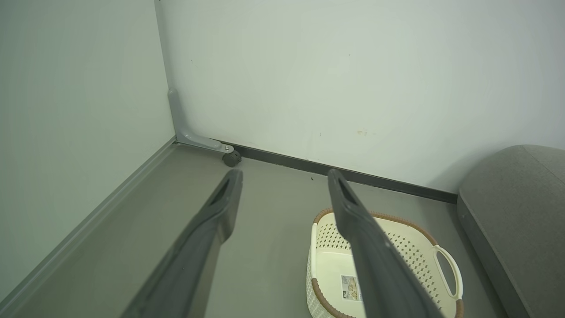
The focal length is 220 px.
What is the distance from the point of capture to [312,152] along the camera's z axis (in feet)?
2.585

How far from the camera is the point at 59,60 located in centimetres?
35.5

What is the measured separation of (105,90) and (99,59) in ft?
0.214

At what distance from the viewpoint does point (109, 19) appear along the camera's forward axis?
429 millimetres

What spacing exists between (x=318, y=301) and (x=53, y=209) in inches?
21.63

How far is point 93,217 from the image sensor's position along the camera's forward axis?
0.508 metres

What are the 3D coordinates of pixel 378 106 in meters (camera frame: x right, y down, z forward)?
(0.285, -0.191, 0.641)

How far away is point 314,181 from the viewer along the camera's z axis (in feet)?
2.629

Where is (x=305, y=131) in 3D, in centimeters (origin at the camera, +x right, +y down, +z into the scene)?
(7.4, -13.3, 73.9)

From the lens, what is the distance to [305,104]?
2.230 ft

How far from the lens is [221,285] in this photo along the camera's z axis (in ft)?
1.624

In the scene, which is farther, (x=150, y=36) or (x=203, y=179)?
(x=203, y=179)

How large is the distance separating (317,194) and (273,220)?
19.4 cm

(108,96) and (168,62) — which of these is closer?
(108,96)

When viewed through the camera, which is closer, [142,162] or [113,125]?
[113,125]

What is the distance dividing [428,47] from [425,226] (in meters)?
0.548

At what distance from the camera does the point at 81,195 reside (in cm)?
46.4

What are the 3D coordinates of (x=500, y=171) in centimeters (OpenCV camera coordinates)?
(61.3, 0.4, 58.0)

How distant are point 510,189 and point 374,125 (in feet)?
1.287

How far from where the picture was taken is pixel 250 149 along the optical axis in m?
0.827

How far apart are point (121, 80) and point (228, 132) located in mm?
360
